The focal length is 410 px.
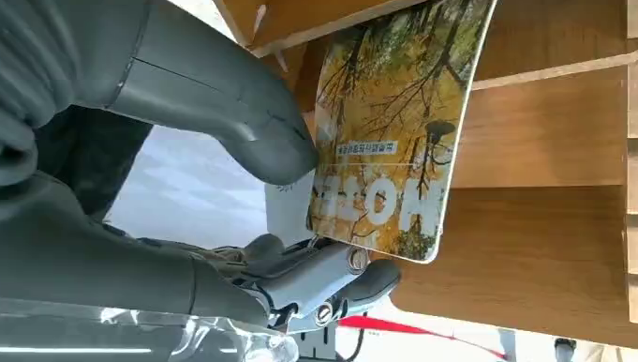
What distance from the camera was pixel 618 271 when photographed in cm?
17.3

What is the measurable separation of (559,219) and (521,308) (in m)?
0.046

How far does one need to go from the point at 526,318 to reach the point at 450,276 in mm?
41

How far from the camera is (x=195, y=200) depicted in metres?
3.538

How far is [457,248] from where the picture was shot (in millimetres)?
220

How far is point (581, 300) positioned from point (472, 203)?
0.068m

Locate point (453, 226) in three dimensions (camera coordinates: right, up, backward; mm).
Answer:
(75, -25, -226)

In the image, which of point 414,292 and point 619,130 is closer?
point 619,130

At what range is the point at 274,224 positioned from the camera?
1215 millimetres

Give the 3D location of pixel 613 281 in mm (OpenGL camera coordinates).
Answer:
(126, -43, -173)

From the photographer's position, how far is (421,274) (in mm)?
226

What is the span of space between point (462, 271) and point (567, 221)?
0.055 m

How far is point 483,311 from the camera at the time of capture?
0.656 feet

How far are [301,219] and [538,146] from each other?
991 millimetres

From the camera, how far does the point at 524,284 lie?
0.636ft

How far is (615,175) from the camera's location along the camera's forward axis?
0.178m

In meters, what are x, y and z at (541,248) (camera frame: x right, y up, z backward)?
(0.107, -0.032, -0.195)

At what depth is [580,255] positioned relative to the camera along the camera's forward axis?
0.184 metres
